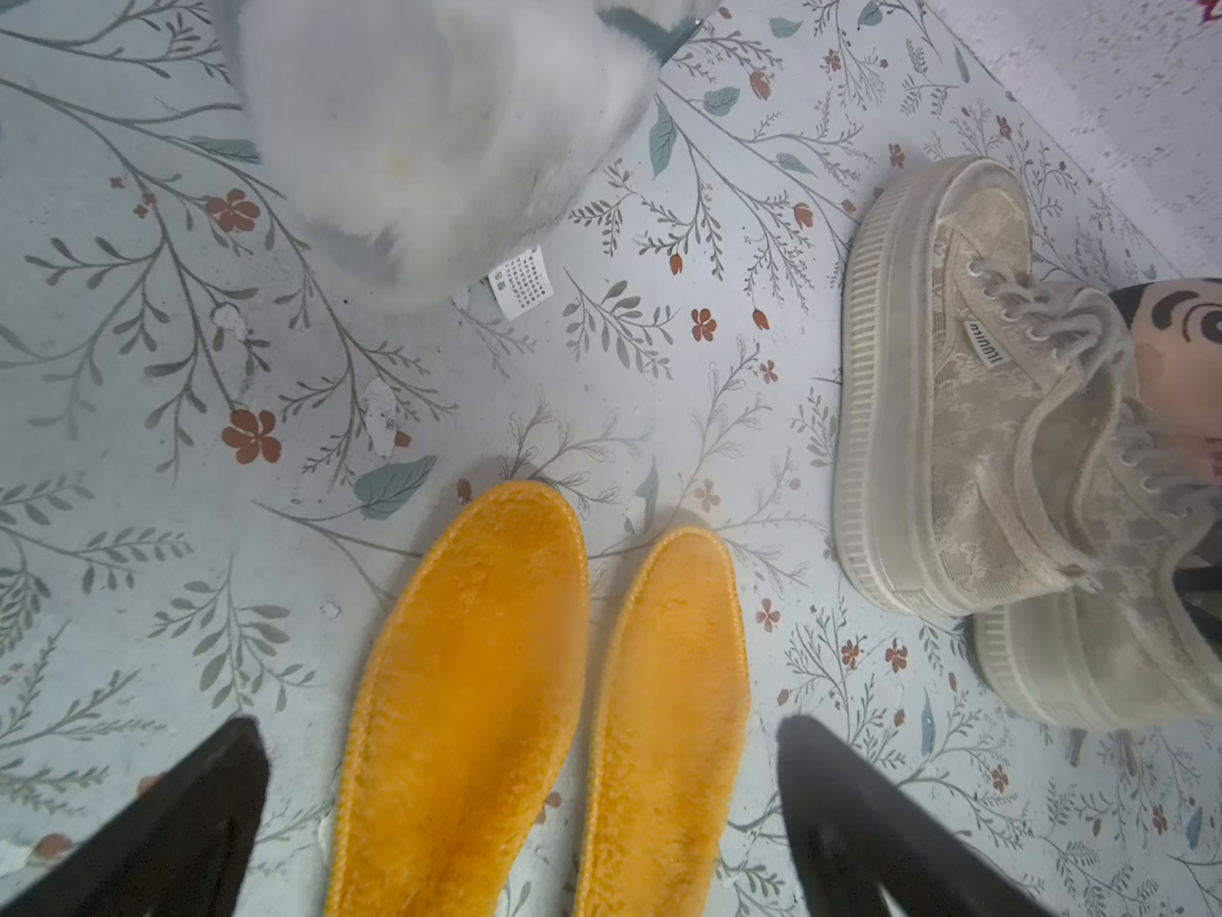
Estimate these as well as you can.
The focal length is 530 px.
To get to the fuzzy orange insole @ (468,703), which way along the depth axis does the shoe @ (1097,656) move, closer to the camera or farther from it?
closer

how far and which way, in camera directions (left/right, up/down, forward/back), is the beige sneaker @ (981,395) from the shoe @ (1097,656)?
86 mm left / 124 mm up / 30 mm back

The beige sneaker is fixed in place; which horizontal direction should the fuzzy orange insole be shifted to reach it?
right

